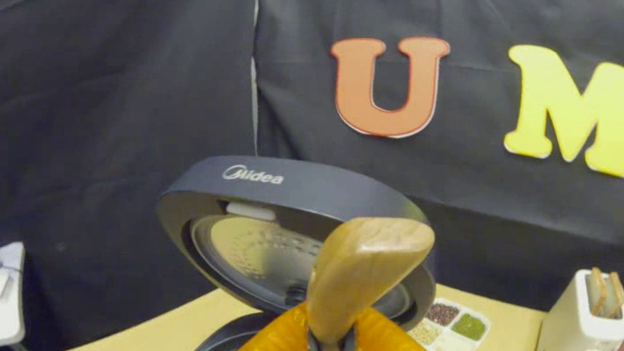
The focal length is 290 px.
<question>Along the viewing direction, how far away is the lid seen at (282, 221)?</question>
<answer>Roughly 5.3 in from the viewpoint.</answer>
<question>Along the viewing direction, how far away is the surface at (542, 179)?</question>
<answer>Roughly 20.1 in from the viewpoint.</answer>
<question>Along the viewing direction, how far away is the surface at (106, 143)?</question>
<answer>Roughly 30.2 in from the viewpoint.</answer>
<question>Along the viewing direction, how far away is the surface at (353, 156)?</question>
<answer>Roughly 29.6 in from the viewpoint.</answer>
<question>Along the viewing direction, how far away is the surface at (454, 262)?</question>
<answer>Roughly 26.0 in from the viewpoint.</answer>
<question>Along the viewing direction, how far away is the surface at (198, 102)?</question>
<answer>Roughly 32.5 in from the viewpoint.</answer>
